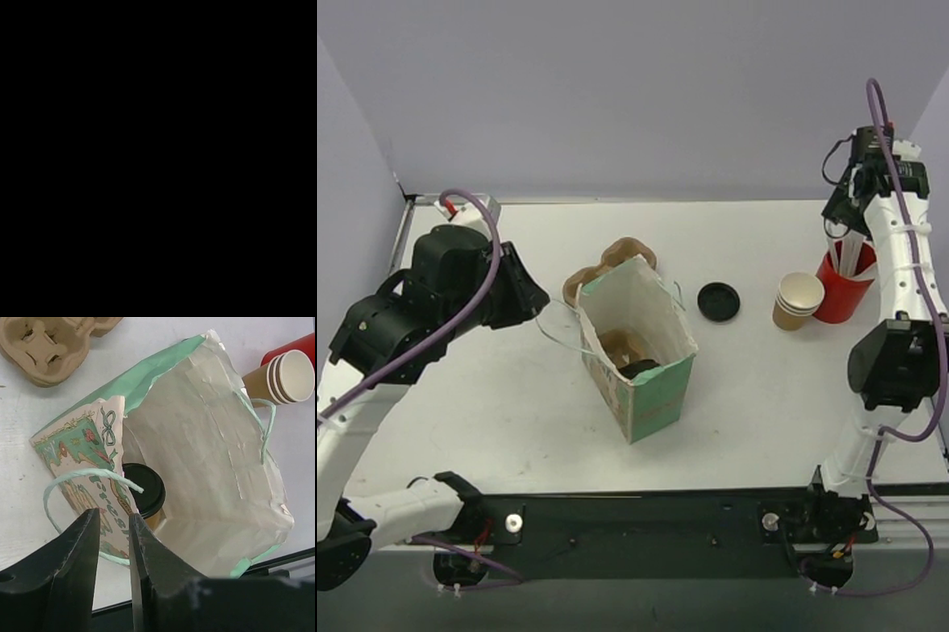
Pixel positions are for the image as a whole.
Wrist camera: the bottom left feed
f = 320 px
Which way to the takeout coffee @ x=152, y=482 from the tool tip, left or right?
right

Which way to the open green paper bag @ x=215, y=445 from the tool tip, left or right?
right

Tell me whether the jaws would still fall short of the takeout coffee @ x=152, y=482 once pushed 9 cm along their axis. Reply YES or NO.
YES

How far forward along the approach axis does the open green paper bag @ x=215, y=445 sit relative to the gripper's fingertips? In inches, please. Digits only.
6.9

